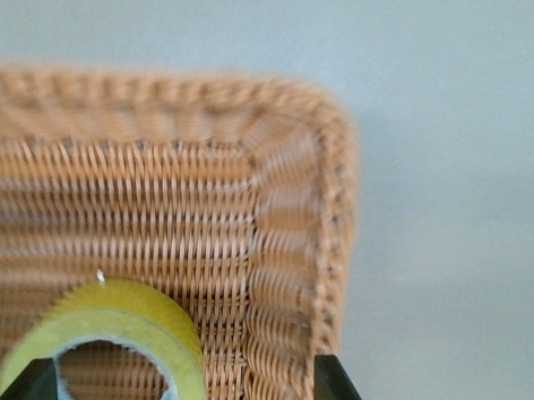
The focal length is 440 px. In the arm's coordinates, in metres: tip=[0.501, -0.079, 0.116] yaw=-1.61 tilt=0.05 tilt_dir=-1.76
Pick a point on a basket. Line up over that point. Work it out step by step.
Basket: at (330, 170)
Where the gripper would land: (186, 283)
Gap right in the picture ≈ 0.068 m
Gap up in the picture ≈ 0.070 m
Picture right, in the arm's axes = (cos(yaw), sin(yaw)) = (cos(-1.61), sin(-1.61)) = (-0.039, -0.999)
Picture up, in the arm's axes = (-sin(yaw), cos(yaw)) = (0.999, -0.039)
Move = gap right × picture right + gap up × picture up = 0.068 × (-0.039, -0.999) + 0.070 × (0.999, -0.039) = (0.067, -0.071) m
Target = tip + move = (0.501, -0.079) + (0.067, -0.071) = (0.568, -0.150) m
Distance to move = √(0.067² + (-0.071)²) = 0.098 m
Lined up before moving (within 0.02 m)? 0.098 ≥ 0.02, so no
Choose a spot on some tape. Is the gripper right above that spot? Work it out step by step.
Tape: at (145, 322)
Where the gripper would land: (186, 283)
Gap right in the picture ≈ -0.020 m
Gap up in the picture ≈ -0.006 m
Picture right, in the arm's axes = (cos(yaw), sin(yaw)) = (cos(-1.61), sin(-1.61)) = (-0.039, -0.999)
Picture up, in the arm's axes = (-sin(yaw), cos(yaw)) = (0.999, -0.039)
Move = gap right × picture right + gap up × picture up = -0.020 × (-0.039, -0.999) + (-0.006) × (0.999, -0.039) = (-0.005, 0.020) m
Target = tip + move = (0.501, -0.079) + (-0.005, 0.020) = (0.496, -0.059) m
Distance to move = √((-0.005)² + 0.020²) = 0.021 m
Lined up (within 0.02 m)? 0.021 ≥ 0.02, so no
